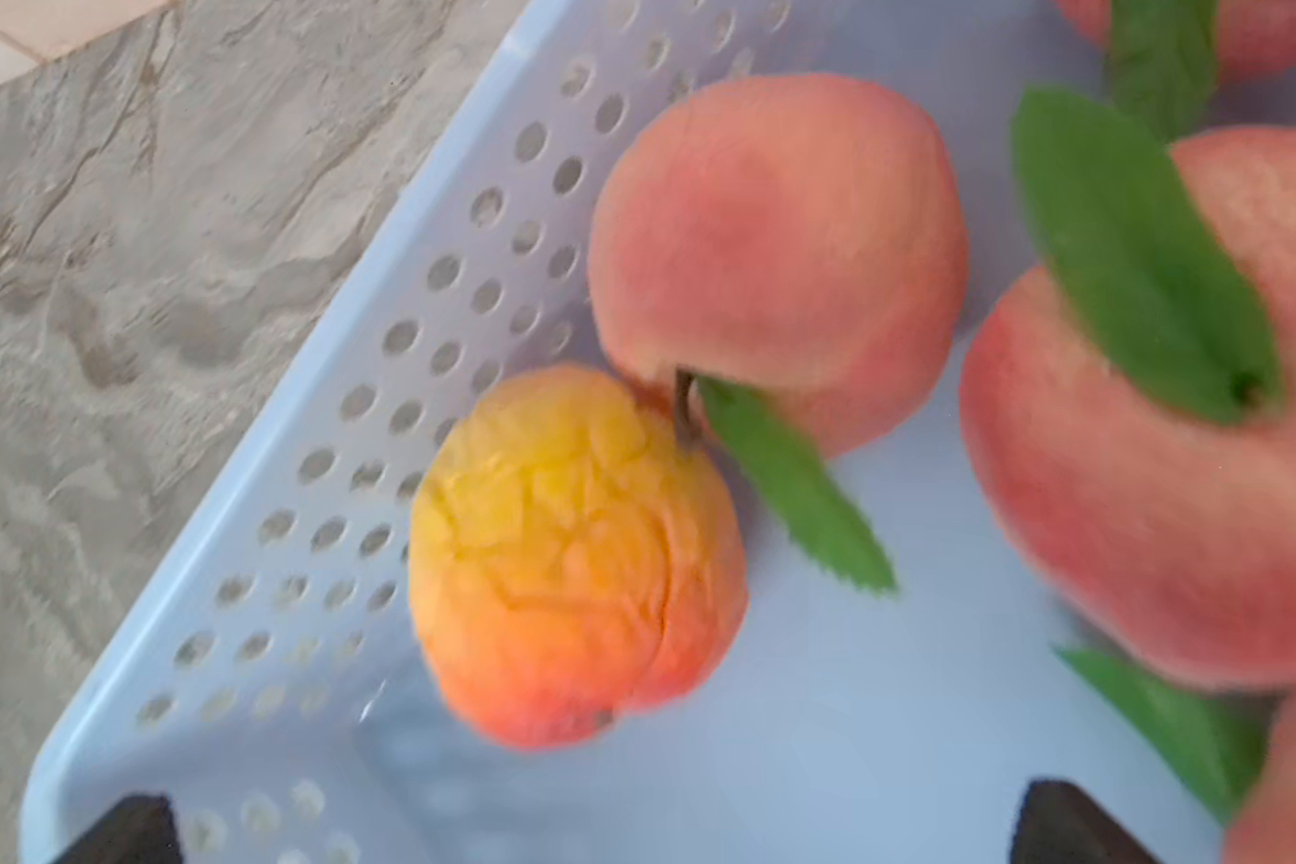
need width of the orange-yellow fruit at column 575, row 536
0.063 metres

